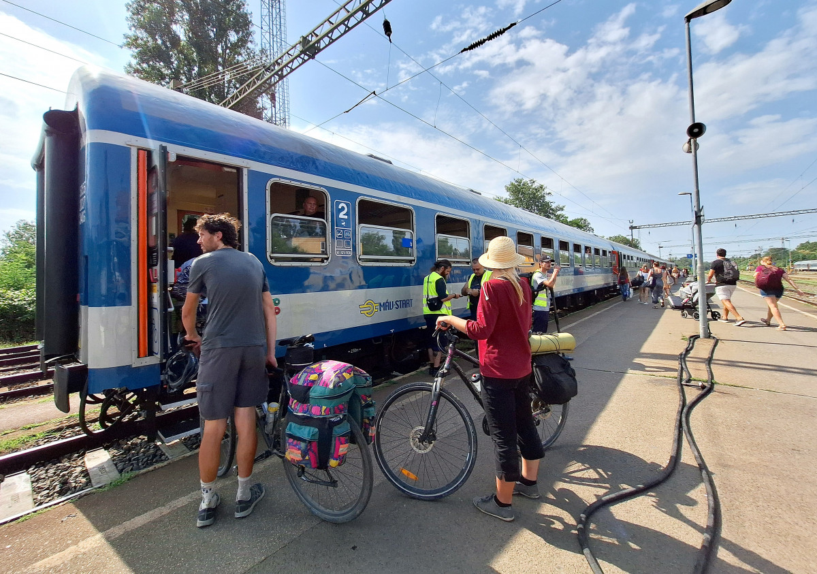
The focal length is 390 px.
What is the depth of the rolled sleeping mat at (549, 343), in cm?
290.8
